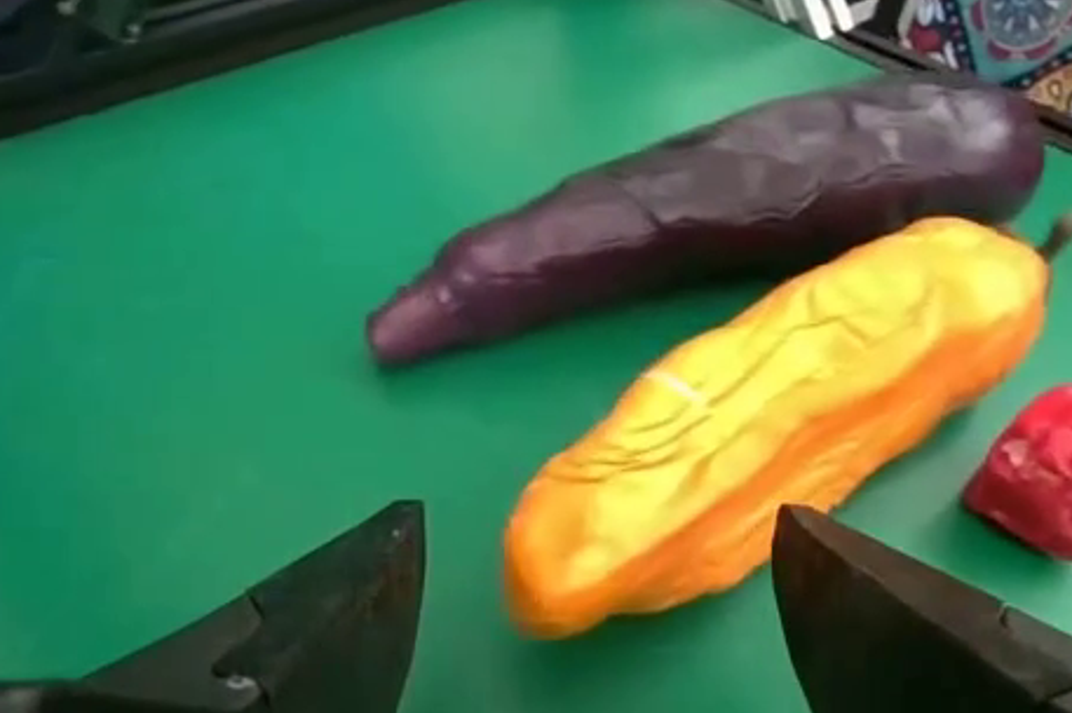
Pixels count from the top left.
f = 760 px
Q: For this image, determine the depth of the purple eggplant seen at (716, 188).
A: 282 millimeters B: 159 millimeters C: 90 millimeters
A: B
Q: Determine the length of the purple eggplant seen at (716, 188).
A: 417 millimeters B: 245 millimeters C: 145 millimeters D: 708 millimeters
A: C
Q: what is distance of the orange carrot seen at (786, 423) to the camera
A: 186 millimeters B: 123 millimeters
A: B
Q: Estimate the purple eggplant seen at (716, 188)'s real width, not how big it looks in the image.
A: 32 millimeters B: 68 millimeters C: 15 millimeters D: 7 millimeters
A: A
